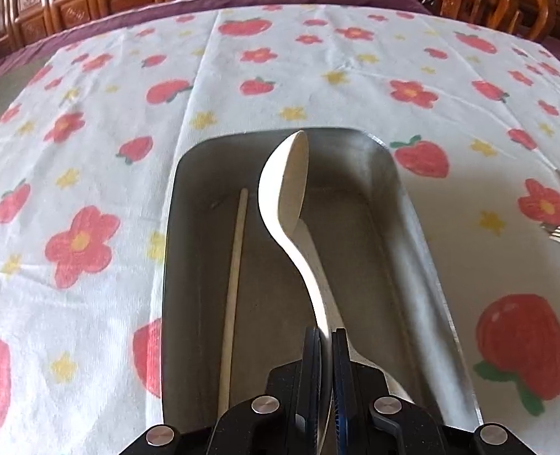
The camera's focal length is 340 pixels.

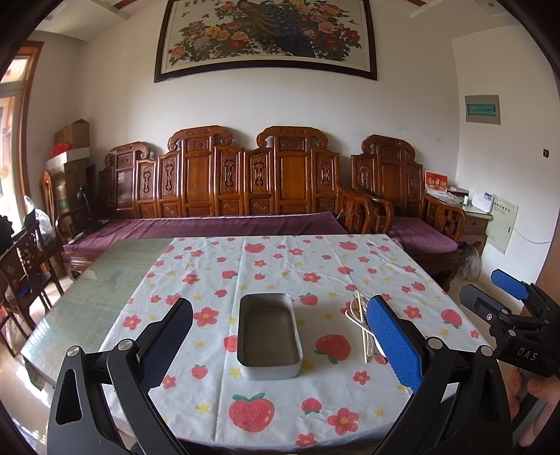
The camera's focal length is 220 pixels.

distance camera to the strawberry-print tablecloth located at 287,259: 76.8 centimetres
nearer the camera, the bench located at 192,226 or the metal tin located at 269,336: The metal tin
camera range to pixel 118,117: 127.4 centimetres
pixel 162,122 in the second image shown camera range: 136.1 centimetres
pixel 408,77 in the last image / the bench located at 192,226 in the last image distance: 218.1 centimetres
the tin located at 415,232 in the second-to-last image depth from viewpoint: 15.7 centimetres
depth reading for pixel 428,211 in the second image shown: 147.7 centimetres
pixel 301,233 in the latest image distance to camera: 123.9 centimetres
